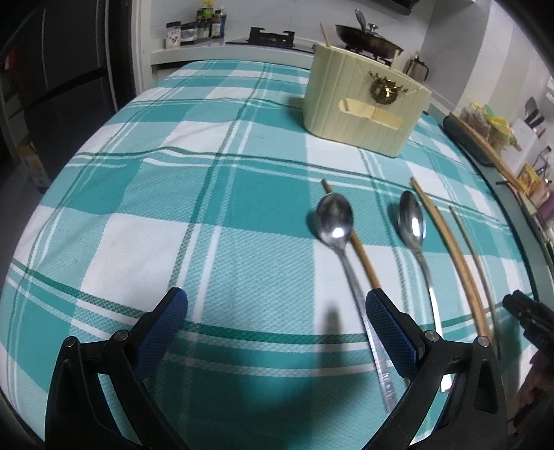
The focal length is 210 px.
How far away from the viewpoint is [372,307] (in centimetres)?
9.9

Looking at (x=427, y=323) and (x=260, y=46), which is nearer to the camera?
(x=427, y=323)

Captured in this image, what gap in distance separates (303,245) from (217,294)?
0.243 feet

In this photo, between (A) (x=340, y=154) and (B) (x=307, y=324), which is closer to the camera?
(B) (x=307, y=324)

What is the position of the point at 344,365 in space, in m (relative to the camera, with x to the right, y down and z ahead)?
(0.045, 0.089, 0.114)

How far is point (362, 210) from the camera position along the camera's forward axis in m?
0.198

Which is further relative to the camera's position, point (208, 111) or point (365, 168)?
point (208, 111)

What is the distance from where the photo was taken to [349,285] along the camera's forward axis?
15.0 centimetres

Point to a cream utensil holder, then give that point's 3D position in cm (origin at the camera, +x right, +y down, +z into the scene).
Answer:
(364, 103), at (11.2, -15.8, 21.9)

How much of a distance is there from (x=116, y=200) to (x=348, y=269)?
215 millimetres

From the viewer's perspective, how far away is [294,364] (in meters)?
0.112

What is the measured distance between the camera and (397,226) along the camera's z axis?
19.3cm

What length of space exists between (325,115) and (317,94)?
0.030 meters

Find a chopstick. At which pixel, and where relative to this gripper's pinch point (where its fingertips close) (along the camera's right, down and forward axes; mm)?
(360, 254), offset (70, -14, 34)

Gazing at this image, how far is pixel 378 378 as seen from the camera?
0.353ft

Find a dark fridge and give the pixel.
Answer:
(52, 86)

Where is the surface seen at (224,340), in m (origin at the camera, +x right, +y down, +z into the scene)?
(-0.031, 0.068, 0.115)

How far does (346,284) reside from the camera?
0.150 meters

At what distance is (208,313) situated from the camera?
123 millimetres

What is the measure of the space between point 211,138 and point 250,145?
0.051 metres
